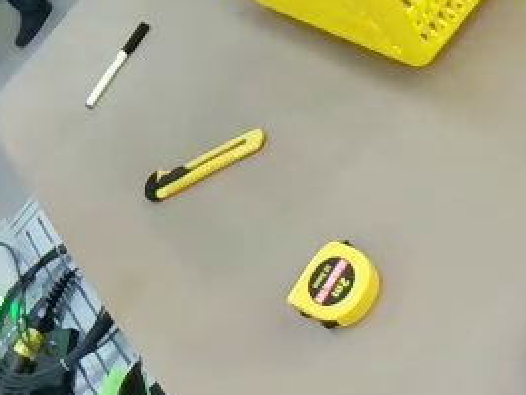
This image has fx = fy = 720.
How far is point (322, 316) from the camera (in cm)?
50.8
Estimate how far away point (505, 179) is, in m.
0.522
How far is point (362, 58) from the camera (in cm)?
67.4
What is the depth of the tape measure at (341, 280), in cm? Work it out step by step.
True size ≈ 5.8 cm
Edge pixels: (317, 318), (361, 252)
Size in the image = √((361 - 317)² + (318 - 252)²) = 79 px
Depth = focal length · true size / size in the image = 720 · 5.8 / 79 = 52.9 cm
